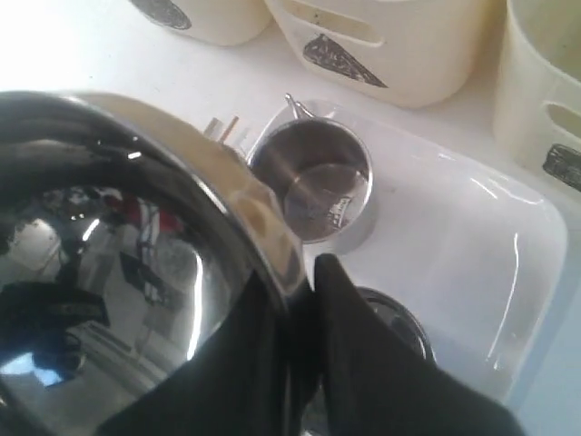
Of the spot at pixel (163, 287) and the spot at pixel (483, 22), which lies nearer to the camera?
Answer:
spot at pixel (163, 287)
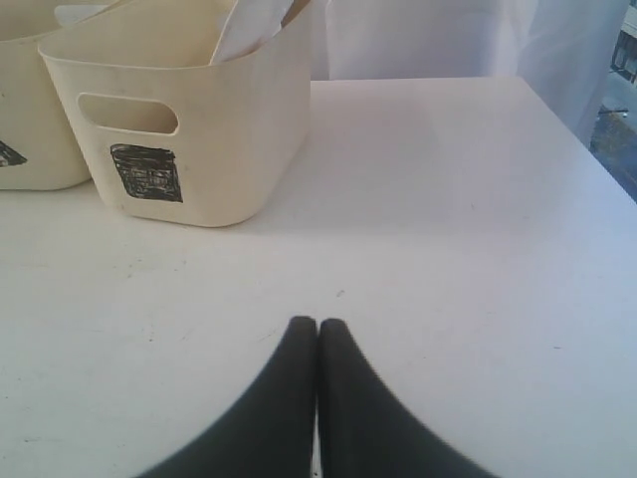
Of the spot at pixel (392, 56) and the spot at pixel (339, 455), which lies nearer to the camera?
Answer:
spot at pixel (339, 455)
